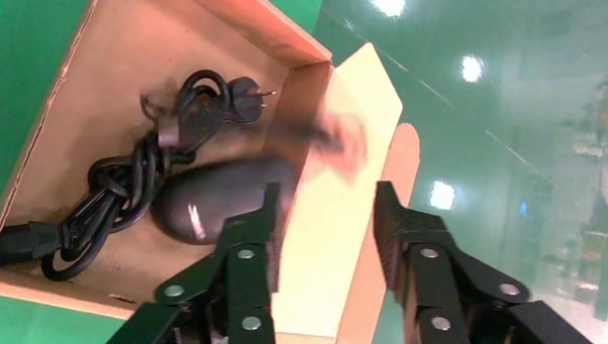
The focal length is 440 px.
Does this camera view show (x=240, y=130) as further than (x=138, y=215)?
Yes

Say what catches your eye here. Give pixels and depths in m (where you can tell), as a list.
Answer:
- power cord [121, 185]
- mouse [217, 200]: 0.321 m

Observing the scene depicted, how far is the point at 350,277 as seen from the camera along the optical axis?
450mm

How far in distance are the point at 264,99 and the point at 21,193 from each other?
0.650 ft

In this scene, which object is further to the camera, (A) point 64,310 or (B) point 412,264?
(A) point 64,310

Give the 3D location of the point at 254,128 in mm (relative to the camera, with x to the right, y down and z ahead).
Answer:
(-43, -37, 379)

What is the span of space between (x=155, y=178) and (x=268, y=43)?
0.497 feet

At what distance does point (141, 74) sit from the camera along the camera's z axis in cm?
31.3

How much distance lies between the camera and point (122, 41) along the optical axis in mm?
305

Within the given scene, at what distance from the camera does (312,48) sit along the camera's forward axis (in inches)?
14.58

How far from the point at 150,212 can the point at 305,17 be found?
0.231 metres

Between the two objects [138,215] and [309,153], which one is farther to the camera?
[309,153]

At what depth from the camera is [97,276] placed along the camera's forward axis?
0.949 ft

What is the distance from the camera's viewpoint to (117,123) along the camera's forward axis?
301 mm

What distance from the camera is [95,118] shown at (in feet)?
0.957

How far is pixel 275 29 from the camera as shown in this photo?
0.357m

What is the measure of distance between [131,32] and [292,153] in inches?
5.86

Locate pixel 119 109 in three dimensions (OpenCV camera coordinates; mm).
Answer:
(-126, -43, 303)
